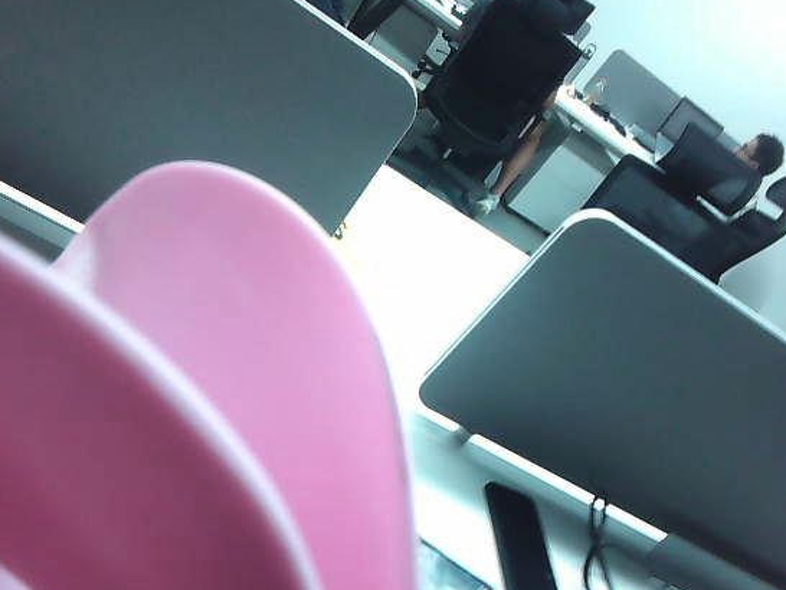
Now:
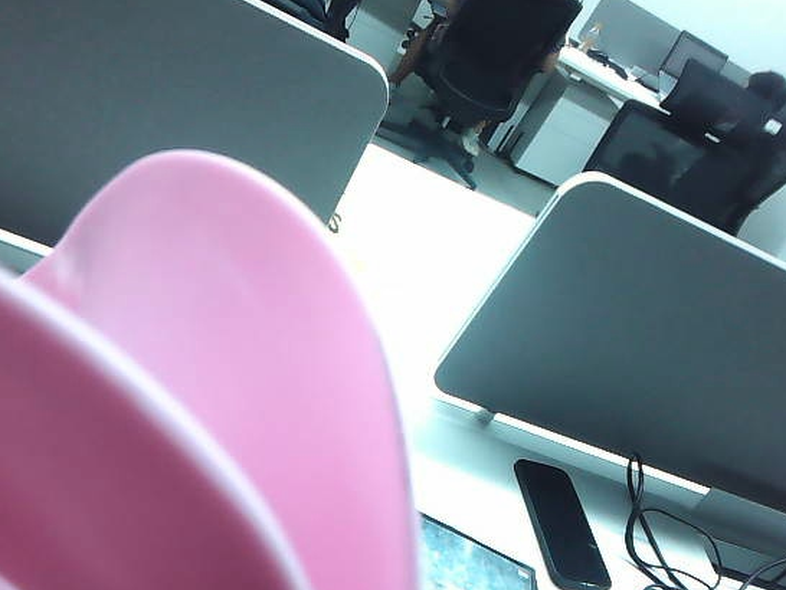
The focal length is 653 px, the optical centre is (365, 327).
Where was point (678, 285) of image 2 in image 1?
[664, 331]
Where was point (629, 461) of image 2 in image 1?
[595, 497]
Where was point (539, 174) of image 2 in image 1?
[530, 217]
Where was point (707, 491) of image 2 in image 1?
[664, 537]
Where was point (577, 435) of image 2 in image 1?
[548, 465]
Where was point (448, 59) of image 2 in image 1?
[457, 92]
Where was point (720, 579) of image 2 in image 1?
out of view
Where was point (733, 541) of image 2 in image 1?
[684, 589]
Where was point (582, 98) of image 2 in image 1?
[580, 149]
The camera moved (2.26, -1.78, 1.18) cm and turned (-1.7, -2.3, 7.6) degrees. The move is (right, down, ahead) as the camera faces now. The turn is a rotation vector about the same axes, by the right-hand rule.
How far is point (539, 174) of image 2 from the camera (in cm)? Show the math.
In image 1: (530, 217)
Lens distortion: small
Without the rotation = (530, 217) rotated by (1.7, 2.3, -7.6) degrees = (542, 173)
Parallax in x = 542 − 539 = 3 px, too small to triangulate
Depth by eye ≈ 414.2 cm
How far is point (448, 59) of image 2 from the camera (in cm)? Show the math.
In image 1: (457, 92)
Lens distortion: small
Without the rotation = (457, 92) rotated by (1.7, 2.3, -7.6) degrees = (451, 56)
Parallax in x = 451 − 448 = 3 px, too small to triangulate
Depth by eye ≈ 320.5 cm
